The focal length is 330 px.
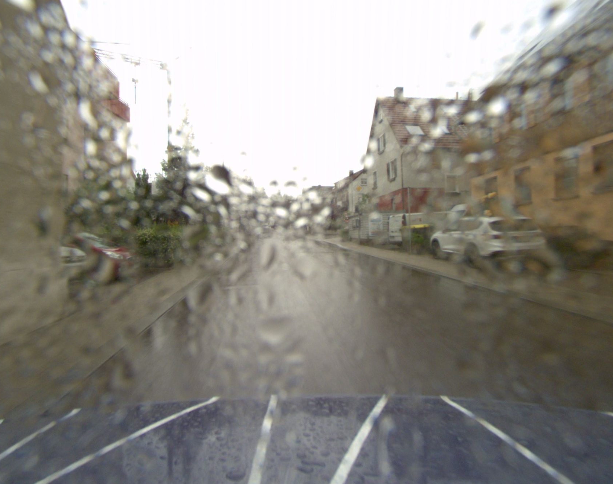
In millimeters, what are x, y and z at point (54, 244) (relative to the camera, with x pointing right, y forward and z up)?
(-4188, 5074, -38)

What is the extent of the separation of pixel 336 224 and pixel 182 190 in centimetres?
2511

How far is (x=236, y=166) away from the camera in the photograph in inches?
1589

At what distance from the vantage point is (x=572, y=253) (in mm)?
10312

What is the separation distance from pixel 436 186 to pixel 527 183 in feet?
39.7

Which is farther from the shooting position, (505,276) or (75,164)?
(75,164)

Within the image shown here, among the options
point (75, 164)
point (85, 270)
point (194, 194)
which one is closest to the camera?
point (85, 270)

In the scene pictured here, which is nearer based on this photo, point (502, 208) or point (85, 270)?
point (85, 270)

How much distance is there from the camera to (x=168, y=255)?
11.3 m

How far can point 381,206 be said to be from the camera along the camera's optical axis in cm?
2948

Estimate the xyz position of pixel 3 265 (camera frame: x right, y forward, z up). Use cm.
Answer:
(-407, 404, -32)

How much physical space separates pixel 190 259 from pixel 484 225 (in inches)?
455

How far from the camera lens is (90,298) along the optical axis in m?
7.36

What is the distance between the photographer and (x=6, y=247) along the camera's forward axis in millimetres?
4097

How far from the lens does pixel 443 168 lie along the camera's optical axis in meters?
25.3

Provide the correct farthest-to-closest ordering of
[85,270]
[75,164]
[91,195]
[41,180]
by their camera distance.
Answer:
[75,164], [91,195], [85,270], [41,180]

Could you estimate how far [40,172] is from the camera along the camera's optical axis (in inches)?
187

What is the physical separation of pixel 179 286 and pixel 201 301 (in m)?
1.86

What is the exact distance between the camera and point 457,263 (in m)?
13.2

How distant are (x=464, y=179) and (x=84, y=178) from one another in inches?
999

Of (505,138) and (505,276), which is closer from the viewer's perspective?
(505,276)

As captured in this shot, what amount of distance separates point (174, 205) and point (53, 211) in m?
21.1

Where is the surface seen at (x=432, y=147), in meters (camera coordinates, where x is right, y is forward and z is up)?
(8.95, 24.71, 6.91)
